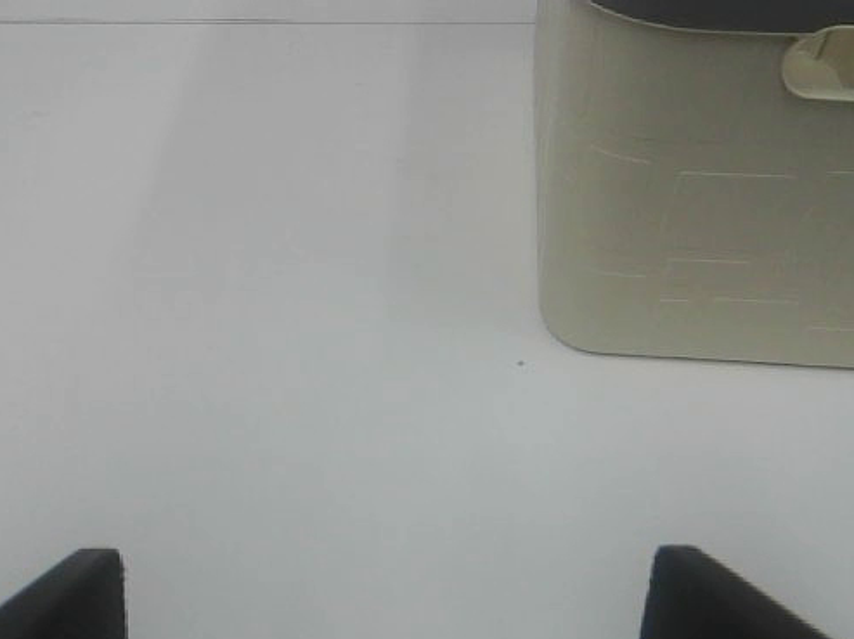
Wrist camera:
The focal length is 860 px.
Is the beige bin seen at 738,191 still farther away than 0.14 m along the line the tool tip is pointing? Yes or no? Yes
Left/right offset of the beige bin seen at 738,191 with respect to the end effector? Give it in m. Right: 0.152 m
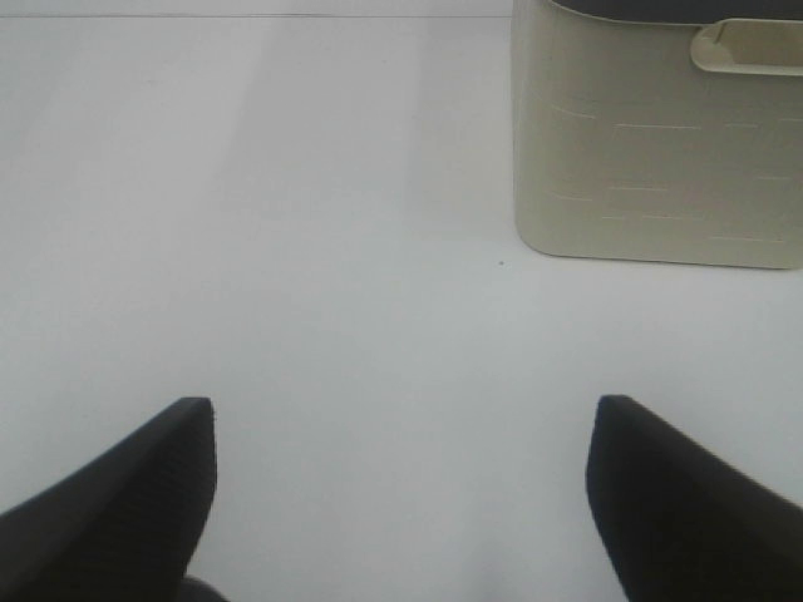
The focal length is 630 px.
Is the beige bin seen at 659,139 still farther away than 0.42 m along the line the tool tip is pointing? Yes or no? No
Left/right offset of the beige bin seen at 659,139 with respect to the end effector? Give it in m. Right: 0.152 m
